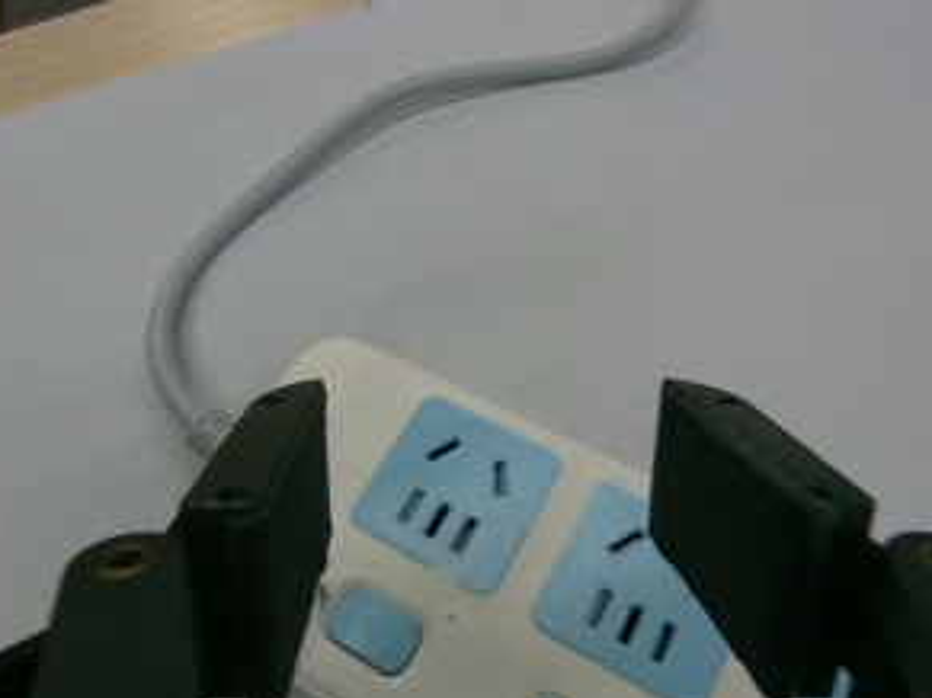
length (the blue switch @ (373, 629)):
17 millimetres
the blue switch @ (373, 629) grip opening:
11 millimetres
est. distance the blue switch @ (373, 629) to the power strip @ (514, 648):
27 millimetres
